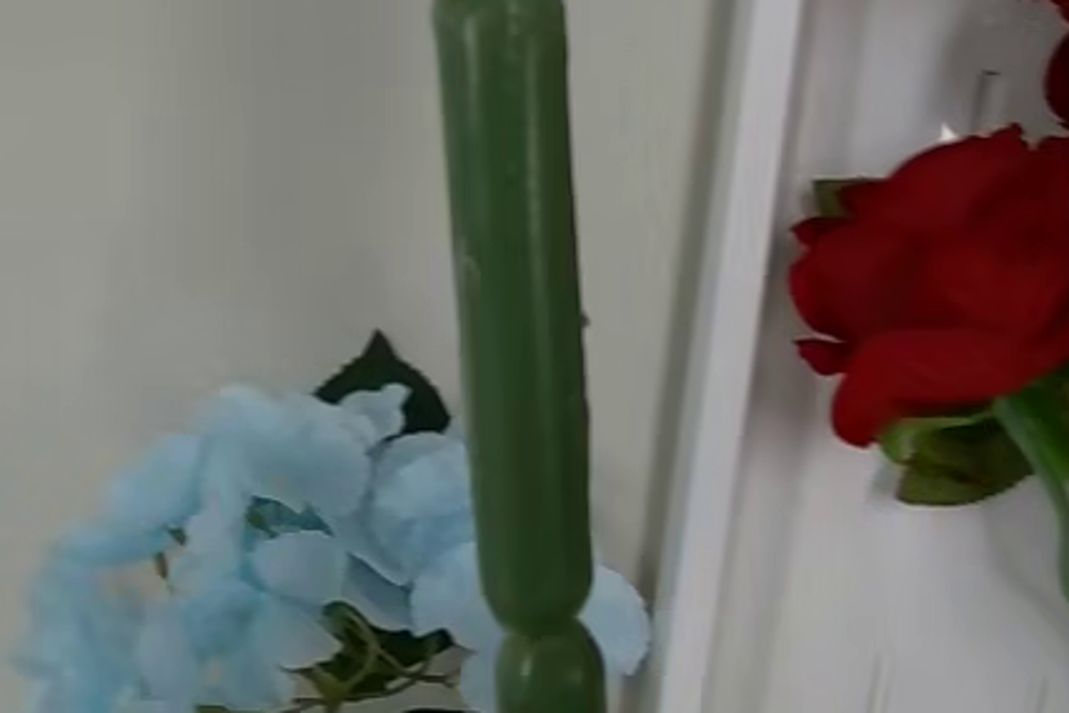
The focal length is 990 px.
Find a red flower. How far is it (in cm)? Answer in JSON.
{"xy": [957, 276], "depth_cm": 22.6}
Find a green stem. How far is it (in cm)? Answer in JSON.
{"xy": [1012, 416], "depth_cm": 25.0}
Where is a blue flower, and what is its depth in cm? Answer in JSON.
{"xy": [454, 594], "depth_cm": 28.3}
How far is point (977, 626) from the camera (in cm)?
30.5
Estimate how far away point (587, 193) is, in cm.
30.7
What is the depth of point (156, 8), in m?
0.32
